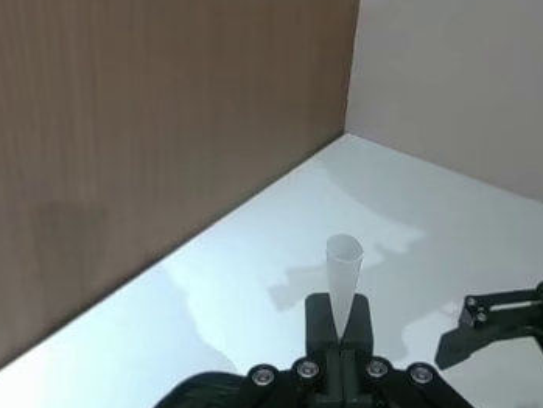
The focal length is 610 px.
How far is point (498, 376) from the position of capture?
0.519 m

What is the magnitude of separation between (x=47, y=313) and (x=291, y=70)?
1.209ft

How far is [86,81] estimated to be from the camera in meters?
0.465

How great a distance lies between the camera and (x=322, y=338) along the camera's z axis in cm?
16.4

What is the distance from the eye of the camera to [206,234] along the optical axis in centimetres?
65.6

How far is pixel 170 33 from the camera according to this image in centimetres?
51.6

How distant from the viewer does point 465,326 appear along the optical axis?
30.0 cm

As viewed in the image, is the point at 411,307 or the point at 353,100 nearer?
the point at 411,307

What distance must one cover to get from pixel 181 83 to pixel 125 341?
9.02 inches

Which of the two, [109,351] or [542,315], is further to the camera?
[109,351]

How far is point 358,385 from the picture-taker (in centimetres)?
15.4

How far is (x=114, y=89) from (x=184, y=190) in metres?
0.163

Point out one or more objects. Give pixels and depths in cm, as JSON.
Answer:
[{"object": "straw", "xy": [344, 265], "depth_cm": 16.2}]

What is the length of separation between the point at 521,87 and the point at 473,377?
35.9cm

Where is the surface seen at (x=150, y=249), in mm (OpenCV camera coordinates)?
(-120, 45, 625)

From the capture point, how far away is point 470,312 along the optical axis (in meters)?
0.300

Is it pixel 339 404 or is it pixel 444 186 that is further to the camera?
pixel 444 186

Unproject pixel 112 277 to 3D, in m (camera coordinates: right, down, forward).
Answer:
(-0.149, 0.069, 0.593)
